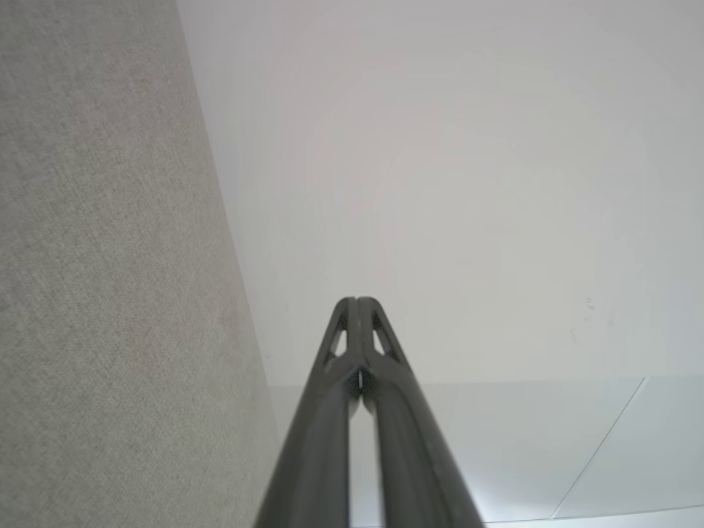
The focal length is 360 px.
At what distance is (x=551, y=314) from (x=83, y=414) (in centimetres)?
72.6

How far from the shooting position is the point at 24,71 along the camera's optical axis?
15.3 centimetres

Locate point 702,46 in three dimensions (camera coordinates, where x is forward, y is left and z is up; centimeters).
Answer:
(45.0, -47.2, 29.4)

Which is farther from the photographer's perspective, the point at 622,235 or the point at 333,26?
the point at 622,235

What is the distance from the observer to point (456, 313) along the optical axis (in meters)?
0.683

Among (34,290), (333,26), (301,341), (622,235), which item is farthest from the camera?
(301,341)

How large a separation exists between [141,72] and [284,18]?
30.0cm

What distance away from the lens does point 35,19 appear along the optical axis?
15.9cm

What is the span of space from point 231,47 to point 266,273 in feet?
1.178

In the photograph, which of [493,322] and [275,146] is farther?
[493,322]

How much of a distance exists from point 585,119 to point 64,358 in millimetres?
643

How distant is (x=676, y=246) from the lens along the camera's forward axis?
1.964ft

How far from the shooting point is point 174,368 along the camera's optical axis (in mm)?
259

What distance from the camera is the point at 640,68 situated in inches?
18.57

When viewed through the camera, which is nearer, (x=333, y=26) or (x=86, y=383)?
(x=86, y=383)

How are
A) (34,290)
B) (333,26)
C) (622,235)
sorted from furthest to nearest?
(622,235), (333,26), (34,290)

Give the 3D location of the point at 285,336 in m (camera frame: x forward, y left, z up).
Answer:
(0.753, 0.138, -0.151)

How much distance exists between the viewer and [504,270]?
0.636 m

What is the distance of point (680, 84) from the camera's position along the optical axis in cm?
47.6

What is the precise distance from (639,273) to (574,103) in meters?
0.350

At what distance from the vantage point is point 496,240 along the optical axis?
612 mm

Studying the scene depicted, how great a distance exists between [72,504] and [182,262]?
0.547ft

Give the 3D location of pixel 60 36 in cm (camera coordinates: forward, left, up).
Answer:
(17.3, 14.1, 11.1)
